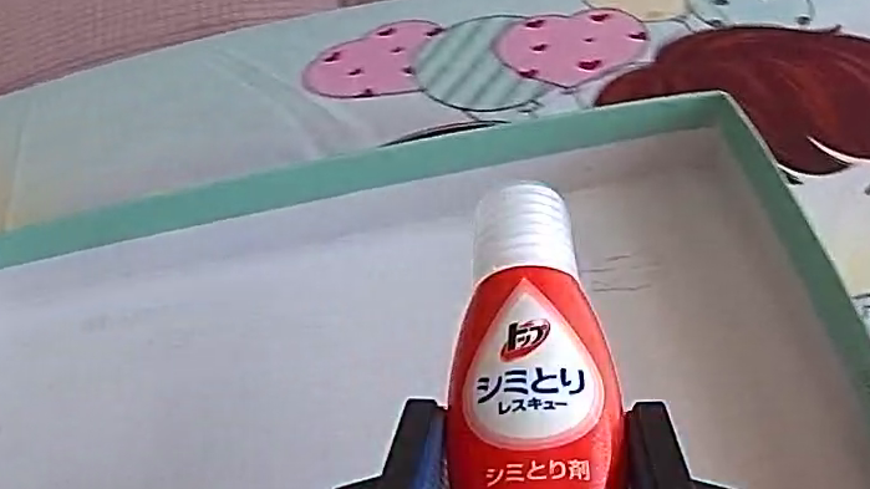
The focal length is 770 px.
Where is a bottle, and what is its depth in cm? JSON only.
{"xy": [535, 397], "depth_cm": 10.7}
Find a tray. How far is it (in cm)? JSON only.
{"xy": [121, 402], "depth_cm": 20.7}
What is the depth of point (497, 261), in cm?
12.9
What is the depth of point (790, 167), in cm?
24.9
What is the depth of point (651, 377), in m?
0.202
